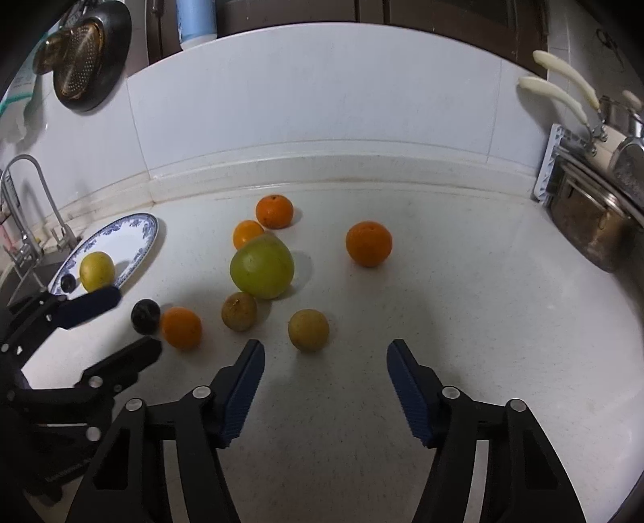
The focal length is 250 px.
Seen from the camera, the spot at x=289, y=349 lies at a depth of sixteen centimetres.
As the crow flies, the spot at x=269, y=482 to the spot at x=236, y=406 is eight centimetres.
The spot at x=236, y=406 is at a depth of seven centimetres.
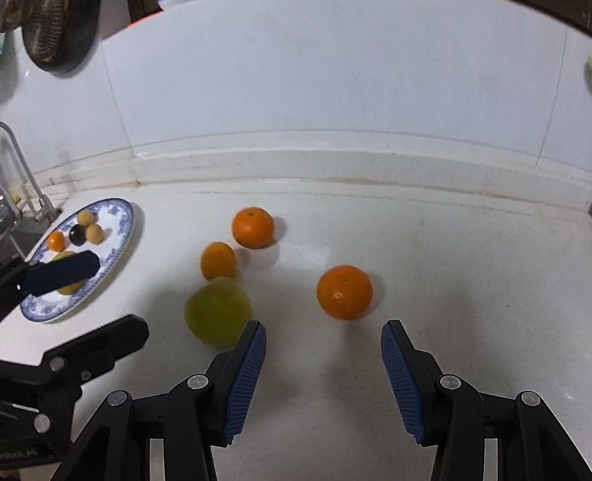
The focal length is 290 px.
Seen from the camera, the spot at x=318, y=407 lies at a depth of sixteen centimetres.
As the crow flies, the spot at x=395, y=193 to the spot at x=318, y=407 is twenty-five centimetres.
The spot at x=201, y=86 is at a depth of thirty-one centimetres.
